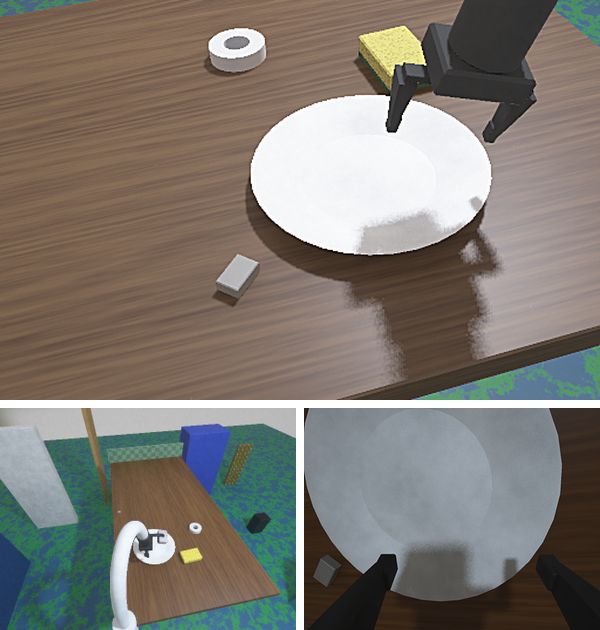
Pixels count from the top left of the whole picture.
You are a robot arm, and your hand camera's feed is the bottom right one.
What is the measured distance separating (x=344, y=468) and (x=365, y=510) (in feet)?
0.14

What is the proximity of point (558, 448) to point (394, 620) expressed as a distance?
0.25 meters

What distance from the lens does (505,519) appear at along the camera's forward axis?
0.16m

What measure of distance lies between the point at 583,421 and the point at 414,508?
14.7 cm

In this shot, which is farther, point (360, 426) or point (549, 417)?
point (360, 426)

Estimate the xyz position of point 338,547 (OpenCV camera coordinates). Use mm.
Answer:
(-117, 29, 197)

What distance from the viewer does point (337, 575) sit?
0.24 m

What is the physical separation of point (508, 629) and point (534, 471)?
0.535 ft

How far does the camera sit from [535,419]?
126 mm

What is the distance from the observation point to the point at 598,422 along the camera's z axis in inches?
5.21

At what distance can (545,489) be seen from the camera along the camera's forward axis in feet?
0.45

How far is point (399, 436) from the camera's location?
0.16 m

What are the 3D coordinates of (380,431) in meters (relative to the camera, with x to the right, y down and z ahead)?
(-0.062, -0.076, 0.166)

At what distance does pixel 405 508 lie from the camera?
183 millimetres

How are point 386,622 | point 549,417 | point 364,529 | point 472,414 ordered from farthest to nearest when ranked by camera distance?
1. point 386,622
2. point 364,529
3. point 472,414
4. point 549,417

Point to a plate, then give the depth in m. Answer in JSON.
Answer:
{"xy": [435, 491], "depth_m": 0.171}

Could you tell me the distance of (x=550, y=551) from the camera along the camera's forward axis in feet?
0.55

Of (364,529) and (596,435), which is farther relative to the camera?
(364,529)

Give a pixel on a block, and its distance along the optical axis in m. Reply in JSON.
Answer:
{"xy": [327, 570], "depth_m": 0.223}
